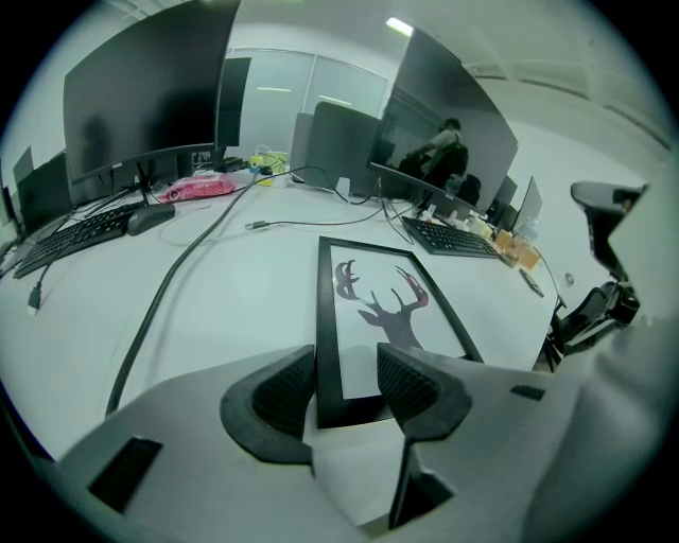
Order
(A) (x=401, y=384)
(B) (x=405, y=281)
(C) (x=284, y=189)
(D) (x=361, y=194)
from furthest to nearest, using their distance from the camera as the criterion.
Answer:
(D) (x=361, y=194) → (C) (x=284, y=189) → (B) (x=405, y=281) → (A) (x=401, y=384)

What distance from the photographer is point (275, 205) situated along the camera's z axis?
1.001 ft

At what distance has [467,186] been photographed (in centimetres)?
42.4

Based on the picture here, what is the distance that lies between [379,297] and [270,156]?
2.007 feet

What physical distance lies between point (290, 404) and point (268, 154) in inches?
28.22

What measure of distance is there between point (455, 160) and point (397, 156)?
0.686 ft

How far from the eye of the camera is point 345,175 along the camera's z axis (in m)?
0.444

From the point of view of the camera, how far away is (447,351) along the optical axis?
12.9 centimetres

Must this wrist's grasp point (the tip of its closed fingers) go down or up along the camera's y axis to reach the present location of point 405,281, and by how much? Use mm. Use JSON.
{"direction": "up", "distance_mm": 38}

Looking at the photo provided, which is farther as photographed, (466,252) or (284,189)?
(284,189)

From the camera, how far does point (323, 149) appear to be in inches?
14.83

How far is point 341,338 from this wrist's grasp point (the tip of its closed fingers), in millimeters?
20

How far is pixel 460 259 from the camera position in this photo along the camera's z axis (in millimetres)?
315

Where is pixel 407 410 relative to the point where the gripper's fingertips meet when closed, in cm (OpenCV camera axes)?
(2.4, 1.5, -5.2)

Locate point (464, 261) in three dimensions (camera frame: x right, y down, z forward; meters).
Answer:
(0.279, -0.017, 0.313)

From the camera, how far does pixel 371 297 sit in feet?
0.521

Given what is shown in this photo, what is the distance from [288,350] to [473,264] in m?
0.416

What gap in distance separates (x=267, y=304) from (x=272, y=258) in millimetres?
67

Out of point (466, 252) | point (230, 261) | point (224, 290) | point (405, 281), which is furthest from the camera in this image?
point (466, 252)

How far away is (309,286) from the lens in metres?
0.156

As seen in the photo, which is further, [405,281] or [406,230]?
[406,230]

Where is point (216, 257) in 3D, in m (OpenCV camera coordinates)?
(-0.141, -0.013, 0.154)

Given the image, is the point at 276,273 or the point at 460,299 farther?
the point at 460,299

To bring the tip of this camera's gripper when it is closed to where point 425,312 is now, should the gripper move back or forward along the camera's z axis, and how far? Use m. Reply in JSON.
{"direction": "forward", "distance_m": 0.049}

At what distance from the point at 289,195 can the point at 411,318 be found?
0.385 meters

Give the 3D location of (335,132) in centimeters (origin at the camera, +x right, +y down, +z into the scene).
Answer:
(-1.6, -36.9, 35.2)

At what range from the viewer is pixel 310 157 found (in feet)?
1.268
